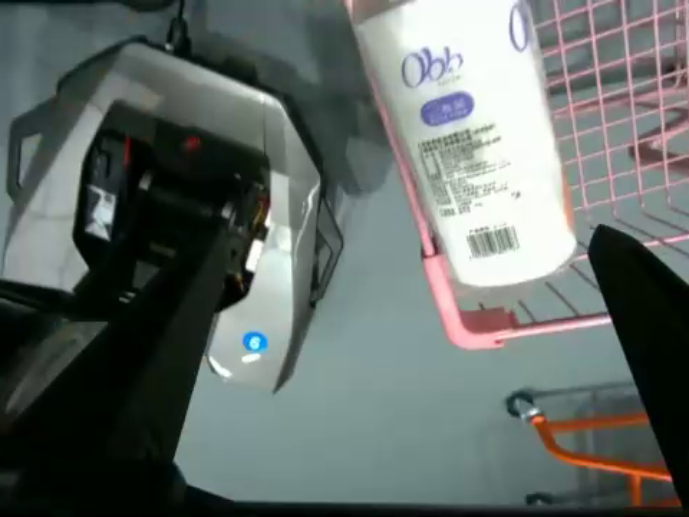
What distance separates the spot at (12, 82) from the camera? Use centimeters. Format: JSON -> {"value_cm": 99.5}
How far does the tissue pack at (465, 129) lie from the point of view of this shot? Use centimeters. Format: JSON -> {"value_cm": 23.1}
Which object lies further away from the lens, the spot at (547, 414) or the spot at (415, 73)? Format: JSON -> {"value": "spot at (547, 414)"}
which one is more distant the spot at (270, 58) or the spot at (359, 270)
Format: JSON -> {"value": "spot at (359, 270)"}
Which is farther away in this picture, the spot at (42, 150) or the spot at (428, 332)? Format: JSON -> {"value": "spot at (428, 332)"}
